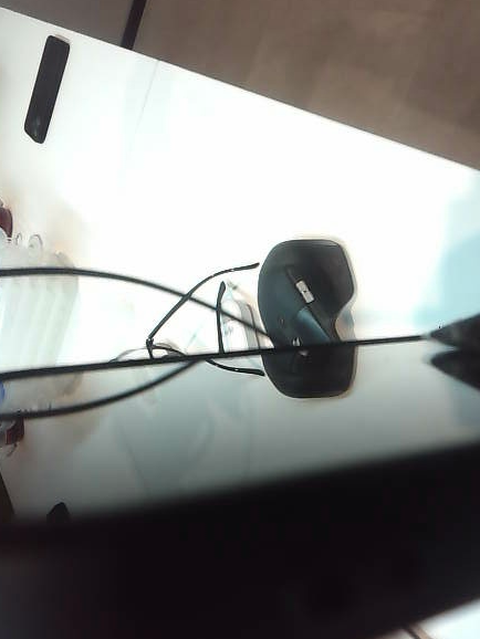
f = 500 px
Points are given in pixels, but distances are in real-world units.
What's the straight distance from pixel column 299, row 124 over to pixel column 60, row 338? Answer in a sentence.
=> It comes to 49.0 cm.
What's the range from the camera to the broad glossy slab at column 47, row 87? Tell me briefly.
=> About 85.0 cm.
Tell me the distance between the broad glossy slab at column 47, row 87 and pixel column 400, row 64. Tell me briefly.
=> Straight line: 80.6 cm.
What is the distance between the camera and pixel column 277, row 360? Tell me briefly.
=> Depth: 40.3 cm.
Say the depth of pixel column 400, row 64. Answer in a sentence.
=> The depth is 118.3 cm.
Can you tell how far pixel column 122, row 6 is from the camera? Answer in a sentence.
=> The camera is 202.6 cm from pixel column 122, row 6.
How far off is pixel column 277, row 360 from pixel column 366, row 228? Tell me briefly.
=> ~12.5 cm
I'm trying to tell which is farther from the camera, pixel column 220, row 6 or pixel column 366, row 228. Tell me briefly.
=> Pixel column 220, row 6, I'd say.
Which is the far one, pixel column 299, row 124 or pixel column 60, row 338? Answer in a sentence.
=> The more distant is pixel column 60, row 338.
